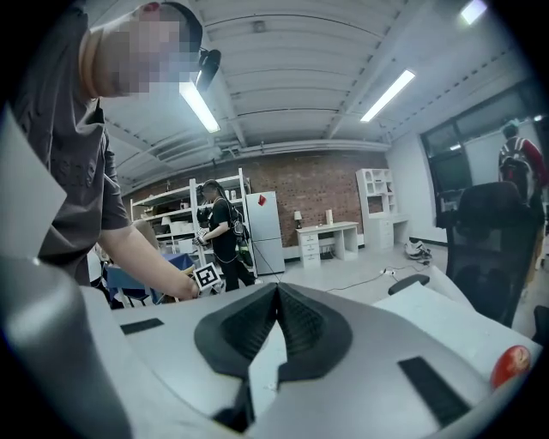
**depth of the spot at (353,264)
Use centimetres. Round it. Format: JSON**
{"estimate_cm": 214}

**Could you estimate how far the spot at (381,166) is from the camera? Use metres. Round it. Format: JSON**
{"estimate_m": 2.88}

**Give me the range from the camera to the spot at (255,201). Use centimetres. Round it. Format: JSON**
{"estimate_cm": 226}

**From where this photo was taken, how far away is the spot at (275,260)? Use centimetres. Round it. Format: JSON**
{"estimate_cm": 230}

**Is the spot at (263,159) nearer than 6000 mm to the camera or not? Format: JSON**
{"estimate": true}

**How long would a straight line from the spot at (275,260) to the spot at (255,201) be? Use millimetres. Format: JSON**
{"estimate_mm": 1110}

